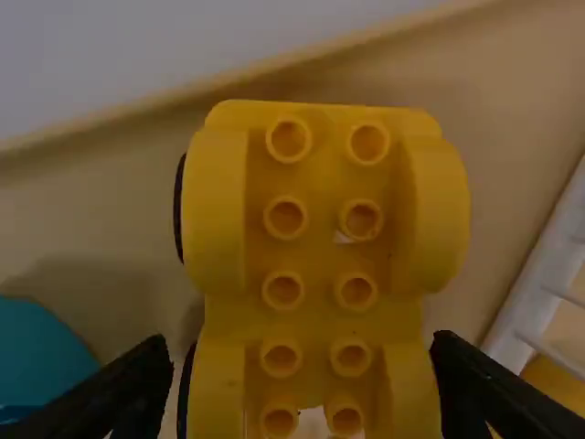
Question: How far away is the blue block at <37, 358> from the hand's fingertips in metres? Leave out the unit.
Answer: 0.06

